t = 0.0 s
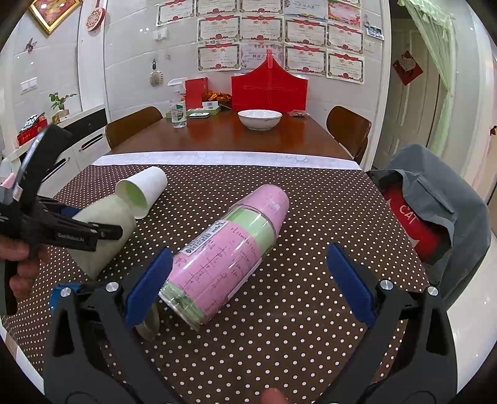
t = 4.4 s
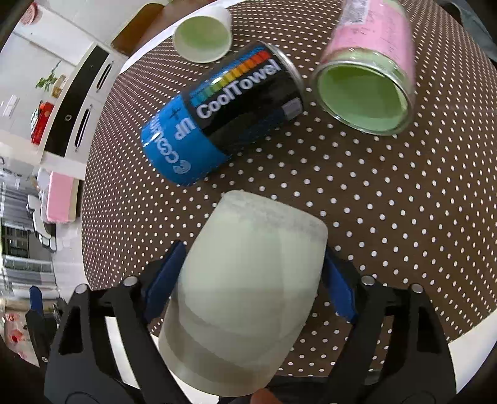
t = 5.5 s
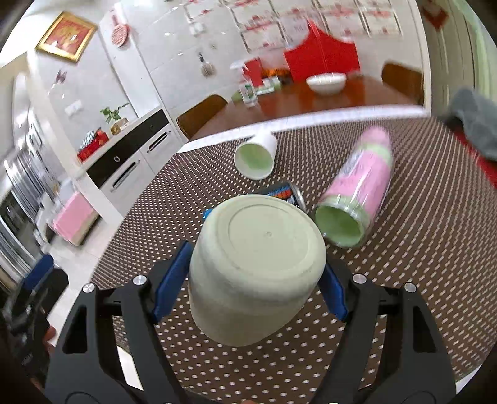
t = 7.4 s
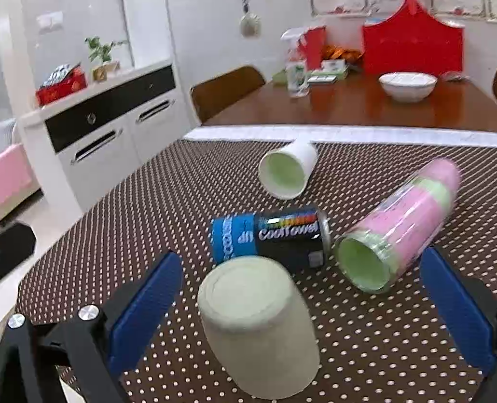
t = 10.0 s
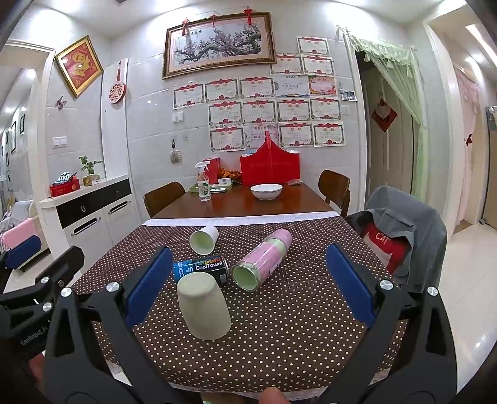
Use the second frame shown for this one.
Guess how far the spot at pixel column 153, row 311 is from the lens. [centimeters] 6.4 centimeters
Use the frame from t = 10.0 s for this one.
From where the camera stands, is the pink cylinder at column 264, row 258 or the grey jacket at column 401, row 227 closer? The pink cylinder
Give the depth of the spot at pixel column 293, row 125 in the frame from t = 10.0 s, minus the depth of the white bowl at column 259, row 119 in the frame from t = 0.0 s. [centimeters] 78.9 centimeters
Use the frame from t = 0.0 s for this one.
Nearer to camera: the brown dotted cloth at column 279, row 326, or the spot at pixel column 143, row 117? The brown dotted cloth at column 279, row 326
